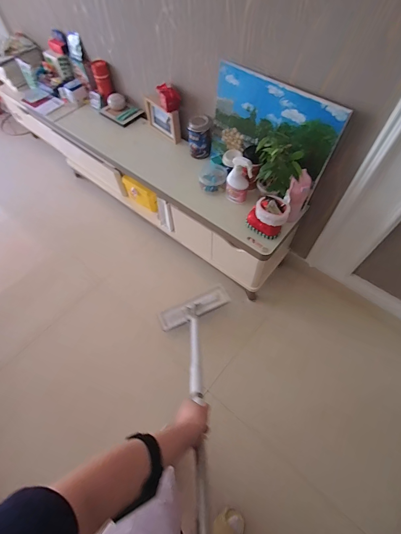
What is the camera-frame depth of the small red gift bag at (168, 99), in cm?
116.7
